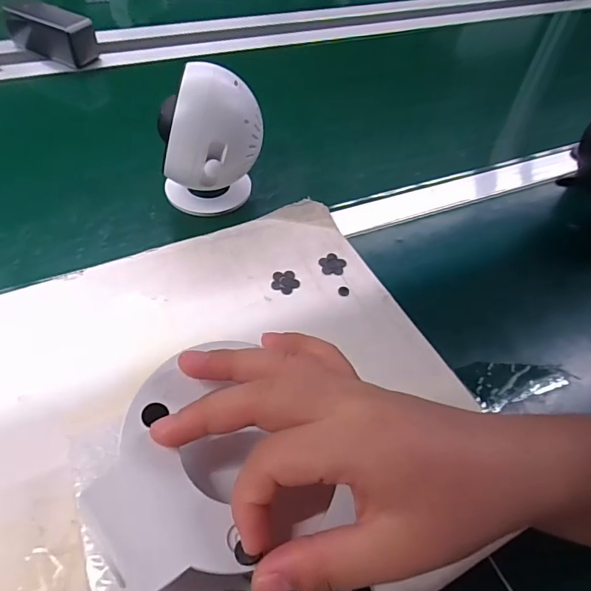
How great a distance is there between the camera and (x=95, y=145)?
0.728 m

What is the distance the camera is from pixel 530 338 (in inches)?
17.30

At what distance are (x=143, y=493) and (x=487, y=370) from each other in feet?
1.010

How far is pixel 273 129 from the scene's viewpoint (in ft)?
1.983

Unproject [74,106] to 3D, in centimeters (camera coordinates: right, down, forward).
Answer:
(-34.0, -29.0, 69.8)

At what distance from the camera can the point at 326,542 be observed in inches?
6.39

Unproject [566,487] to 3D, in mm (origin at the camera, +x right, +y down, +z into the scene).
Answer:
(107, 75, 178)

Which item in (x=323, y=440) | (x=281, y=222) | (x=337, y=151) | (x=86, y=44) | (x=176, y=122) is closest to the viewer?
(x=323, y=440)

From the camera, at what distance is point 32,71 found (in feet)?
2.184

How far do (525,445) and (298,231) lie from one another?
1.075 feet

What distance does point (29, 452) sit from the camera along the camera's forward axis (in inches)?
12.32

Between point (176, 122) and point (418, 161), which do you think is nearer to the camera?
point (176, 122)

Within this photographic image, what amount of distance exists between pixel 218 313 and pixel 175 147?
156mm

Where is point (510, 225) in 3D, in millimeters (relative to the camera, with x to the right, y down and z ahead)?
(251, -82, 530)

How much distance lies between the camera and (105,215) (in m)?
0.471

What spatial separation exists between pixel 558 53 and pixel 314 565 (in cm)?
143.1

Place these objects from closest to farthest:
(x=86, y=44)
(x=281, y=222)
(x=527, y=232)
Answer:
(x=281, y=222) → (x=527, y=232) → (x=86, y=44)

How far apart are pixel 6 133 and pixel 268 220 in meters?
0.483

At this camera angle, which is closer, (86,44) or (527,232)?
(527,232)

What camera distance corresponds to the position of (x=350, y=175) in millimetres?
547

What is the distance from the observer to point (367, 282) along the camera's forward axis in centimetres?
43.0

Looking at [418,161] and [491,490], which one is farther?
[418,161]

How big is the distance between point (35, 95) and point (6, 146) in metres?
0.089
